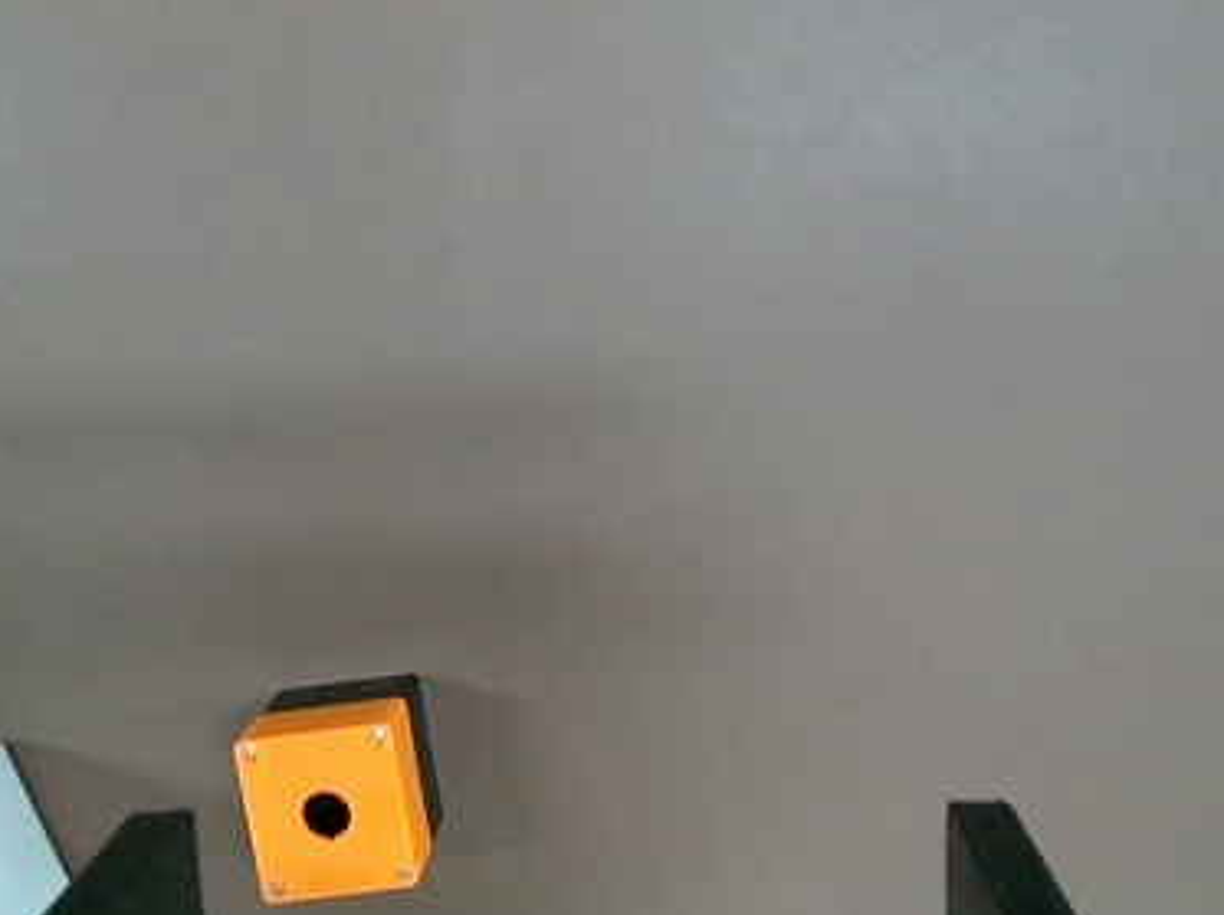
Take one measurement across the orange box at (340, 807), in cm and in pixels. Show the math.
True span ~ 9.6 cm
Edge pixels: (324, 685), (352, 893)
Span in pixels = sqrt((352 - 324)**2 + (893 - 685)**2) = 210 px
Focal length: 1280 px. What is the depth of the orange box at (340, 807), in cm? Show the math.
Distance = focal length * true span / span in pixels = 1280 * 9.6 / 210 = 58.5 cm
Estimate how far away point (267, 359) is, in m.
0.604
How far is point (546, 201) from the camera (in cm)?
59.2
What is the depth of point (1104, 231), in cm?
58.7
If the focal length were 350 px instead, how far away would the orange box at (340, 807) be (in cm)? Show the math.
Distance = focal length * true span / span in pixels = 350 * 9.6 / 210 = 16.0 cm
